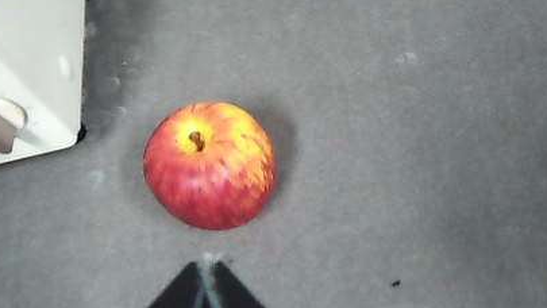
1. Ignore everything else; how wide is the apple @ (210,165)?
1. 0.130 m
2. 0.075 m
2
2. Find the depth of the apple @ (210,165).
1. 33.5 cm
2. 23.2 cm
1
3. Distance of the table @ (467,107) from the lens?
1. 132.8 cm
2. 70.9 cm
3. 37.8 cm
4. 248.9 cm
3
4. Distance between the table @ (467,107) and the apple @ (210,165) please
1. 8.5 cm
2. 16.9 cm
2
